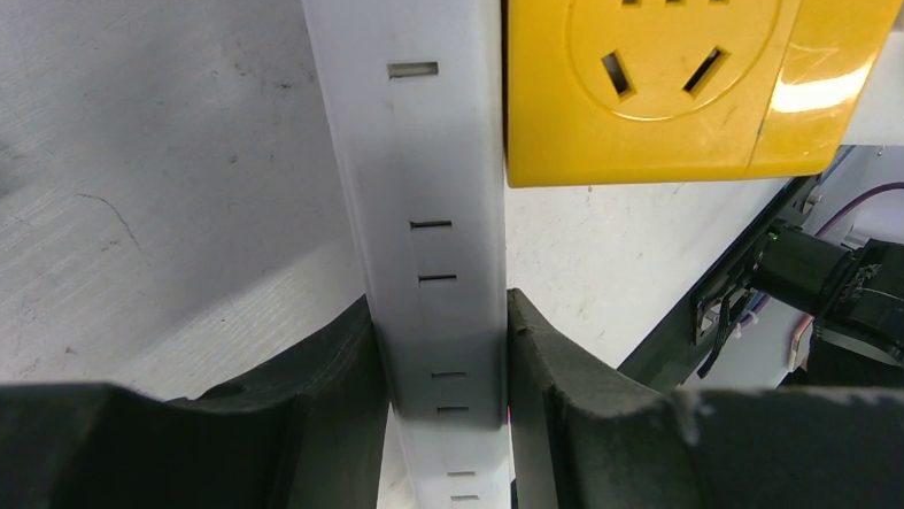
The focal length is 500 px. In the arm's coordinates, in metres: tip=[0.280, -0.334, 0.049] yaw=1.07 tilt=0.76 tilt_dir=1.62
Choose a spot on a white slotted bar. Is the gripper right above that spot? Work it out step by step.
White slotted bar: at (416, 124)
Going straight down, the gripper lands at: (378, 240)
Gap right in the image ~ -0.025 m (measured in the arm's xy plane; from this camera angle, the point appears right of the landing spot)
Gap up in the image ~ 0.064 m
Image right, in the arm's axes = (cos(yaw), sin(yaw)) = (cos(1.07), sin(1.07)) = (0.480, 0.877)
Image up, in the arm's axes = (-sin(yaw), cos(yaw)) = (-0.877, 0.480)
Move = gap right * image right + gap up * image up = -0.025 * (0.480, 0.877) + 0.064 * (-0.877, 0.480) = (-0.068, 0.009) m
Target = tip + move = (0.280, -0.334) + (-0.068, 0.009) = (0.212, -0.325) m
Distance to move = sqrt((-0.068)**2 + 0.009**2) = 0.069 m
Lined up (within 0.02 m)? 0.069 >= 0.02, so no
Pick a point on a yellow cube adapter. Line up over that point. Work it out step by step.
Yellow cube adapter: at (693, 60)
Going straight down, the gripper lands at: (378, 240)
Gap right in the image ~ 0.013 m
Gap up in the image ~ 0.074 m
Image right, in the arm's axes = (cos(yaw), sin(yaw)) = (cos(1.07), sin(1.07)) = (0.480, 0.877)
Image up, in the arm's axes = (-sin(yaw), cos(yaw)) = (-0.877, 0.480)
Move = gap right * image right + gap up * image up = 0.013 * (0.480, 0.877) + 0.074 * (-0.877, 0.480) = (-0.059, 0.047) m
Target = tip + move = (0.280, -0.334) + (-0.059, 0.047) = (0.221, -0.287) m
Distance to move = sqrt((-0.059)**2 + 0.047**2) = 0.075 m
Lined up before moving (within 0.02 m)? 0.075 >= 0.02, so no
